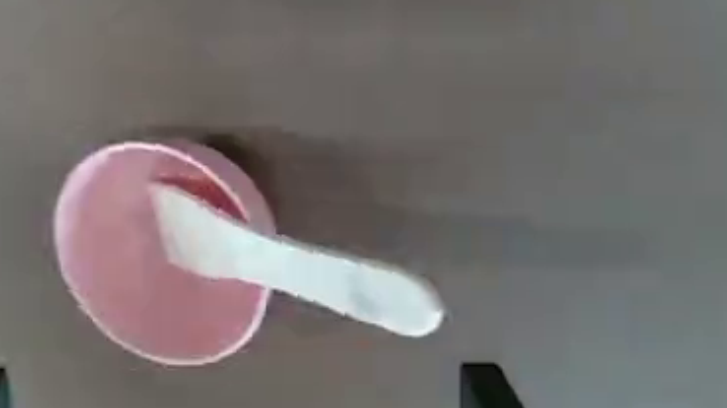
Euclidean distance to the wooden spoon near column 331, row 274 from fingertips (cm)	15.9
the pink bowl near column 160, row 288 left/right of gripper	left
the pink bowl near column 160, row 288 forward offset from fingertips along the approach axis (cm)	25.8
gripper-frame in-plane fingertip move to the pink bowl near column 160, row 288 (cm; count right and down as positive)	(-6.1, 7.8)
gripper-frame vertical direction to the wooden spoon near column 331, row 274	down
